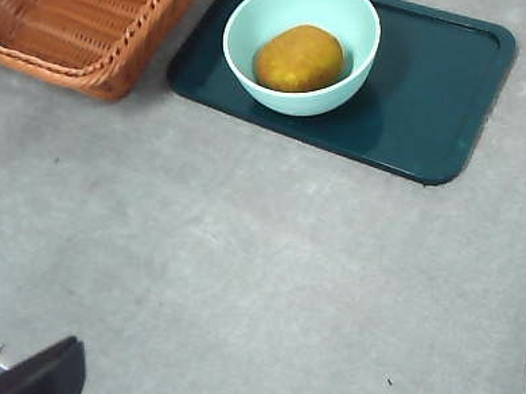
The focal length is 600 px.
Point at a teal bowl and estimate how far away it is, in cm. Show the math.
Location: (327, 3)
Edge pixels: (223, 46), (377, 46)
Apparent size = 377 − 223 = 154 px
Real size ≈ 11.6 cm
Distance from the camera = focal length × real size ÷ apparent size = 600 × 11.6 ÷ 154 = 45.2 cm
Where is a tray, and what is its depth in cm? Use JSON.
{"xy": [413, 120], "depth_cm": 48.1}
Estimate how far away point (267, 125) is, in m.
0.496
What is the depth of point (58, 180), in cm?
49.5
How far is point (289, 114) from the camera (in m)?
0.476
